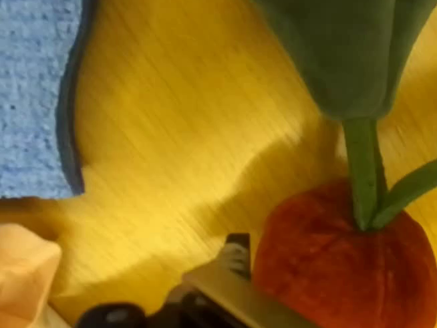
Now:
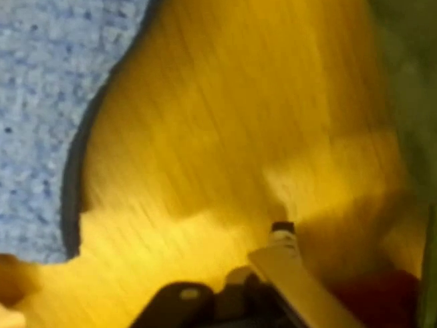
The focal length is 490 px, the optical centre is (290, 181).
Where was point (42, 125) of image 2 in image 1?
[34, 100]
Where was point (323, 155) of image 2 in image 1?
[255, 90]
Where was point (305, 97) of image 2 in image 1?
[228, 47]
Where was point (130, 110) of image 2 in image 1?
[100, 82]
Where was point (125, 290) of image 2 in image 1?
[130, 221]
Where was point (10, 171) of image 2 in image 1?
[20, 136]
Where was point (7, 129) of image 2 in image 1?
[12, 107]
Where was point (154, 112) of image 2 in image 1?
[117, 80]
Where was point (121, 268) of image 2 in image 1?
[123, 205]
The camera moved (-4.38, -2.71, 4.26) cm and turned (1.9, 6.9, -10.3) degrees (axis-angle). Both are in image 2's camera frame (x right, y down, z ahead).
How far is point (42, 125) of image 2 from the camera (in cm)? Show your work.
Match in image 1: (34, 100)
Lens distortion: small
With the camera's turn undone = (34, 100) rotated by (-1.9, -6.9, 10.3) degrees = (-25, 58)
Parallax in x = -25 - 42 = -67 px
Pixels from centre = -25 - 290 = -315 px
Depth = (focal length * move right - pixels from centre * move ahead) / parallax = (490 * (-4.38) - (-315) * 4.26) / (-67) = (-2146.2 - (-1341.9)) / (-67) = -804.3 / (-67) = 12.0 cm
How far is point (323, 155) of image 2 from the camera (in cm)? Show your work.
Match in image 1: (255, 90)
Lens distortion: small
With the camera's turn undone = (255, 90) rotated by (-1.9, -6.9, 10.3) degrees = (211, 95)
Parallax in x = 211 - 323 = -112 px
Pixels from centre = 211 - 290 = -79 px
Depth = (focal length * move right - pixels from centre * move ahead) / parallax = (490 * (-4.38) - (-79) * 4.26) / (-112) = (-2146.2 - (-336.54)) / (-112) = -1809.66 / (-112) = 16.2 cm
